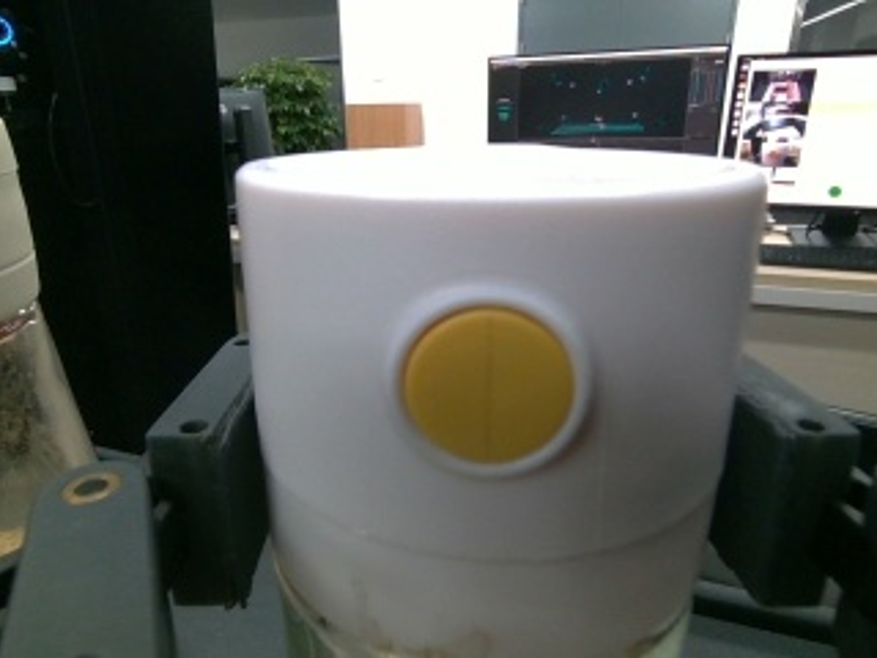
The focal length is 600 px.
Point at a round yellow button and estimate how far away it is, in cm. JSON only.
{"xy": [489, 390], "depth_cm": 5.8}
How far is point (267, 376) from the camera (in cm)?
7.0
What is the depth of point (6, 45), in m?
1.247
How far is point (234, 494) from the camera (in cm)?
7.6
